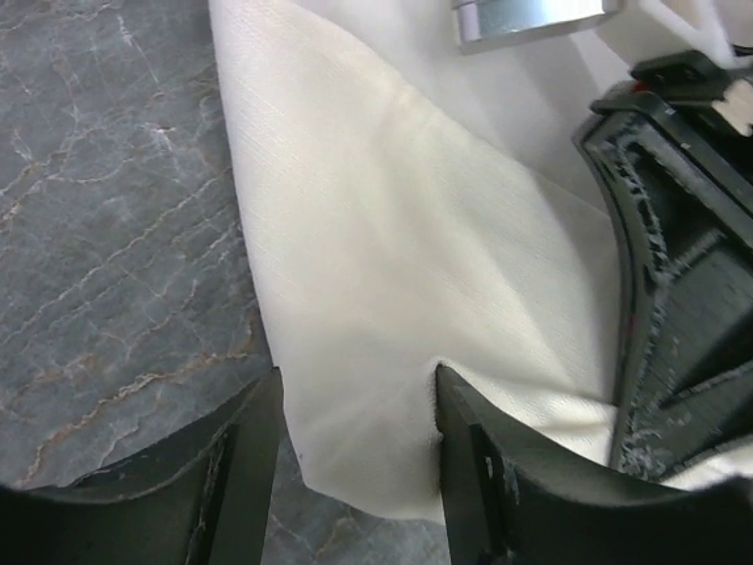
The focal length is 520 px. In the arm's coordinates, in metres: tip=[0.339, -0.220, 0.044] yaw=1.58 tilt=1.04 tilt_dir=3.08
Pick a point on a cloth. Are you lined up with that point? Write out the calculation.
Cloth: pixel (426, 220)
Going straight down, the gripper lands at: (348, 384)
Gap right in the picture ≈ 0.028 m
Gap up in the picture ≈ 0.058 m
Picture right, in the arm's axes = (cos(yaw), sin(yaw)) = (cos(1.58), sin(1.58)) = (-0.009, 1.000)
Picture up, in the arm's axes = (-sin(yaw), cos(yaw)) = (-1.000, -0.009)
Move = gap right * picture right + gap up * picture up = 0.028 * (-0.009, 1.000) + 0.058 * (-1.000, -0.009) = (-0.058, 0.027) m
Target = tip + move = (0.339, -0.220) + (-0.058, 0.027) = (0.281, -0.193) m
Length of the move = sqrt((-0.058)^2 + 0.027^2) = 0.064 m
Lined up (within 0.02 m)? 0.064 >= 0.02, so no
